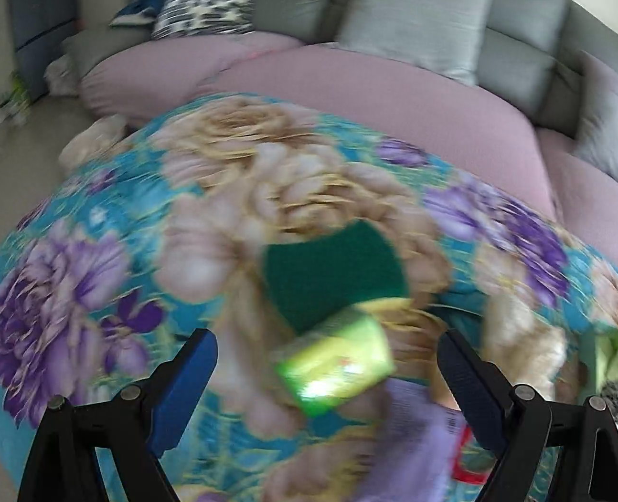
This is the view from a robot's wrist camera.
Checking: how far is the green-topped yellow scouring sponge @ (336, 277) from my camera right now?
A. 34.2 centimeters
B. 19.8 centimeters
B
Checking: how far is the floral quilted blanket @ (88, 258) from my camera right now?
A. 13.8 centimeters
B. 22.6 centimeters
B
Checking: how far is the lilac flat packet @ (403, 449) from my camera right now?
A. 13.1 centimeters
B. 18.6 centimeters
A
Checking: how far is the small lime-green wrapped tissue pack @ (336, 372) from my camera right now?
A. 61.0 centimeters
B. 119.0 centimeters
C. 31.2 centimeters
D. 16.0 centimeters
D
